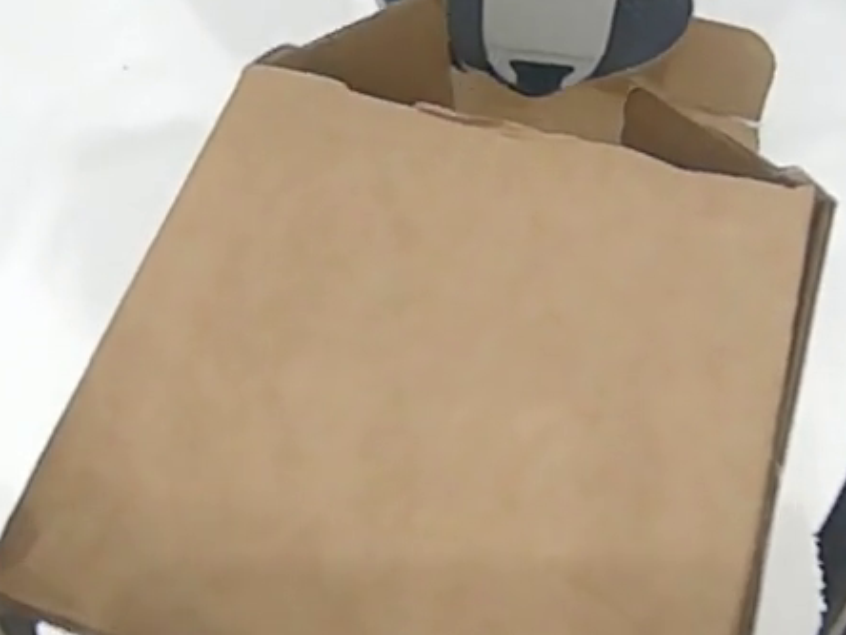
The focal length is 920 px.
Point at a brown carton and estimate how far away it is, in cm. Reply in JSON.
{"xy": [435, 470], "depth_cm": 9.8}
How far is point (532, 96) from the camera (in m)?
0.157
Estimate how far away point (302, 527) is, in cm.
9.5
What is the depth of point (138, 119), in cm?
23.4
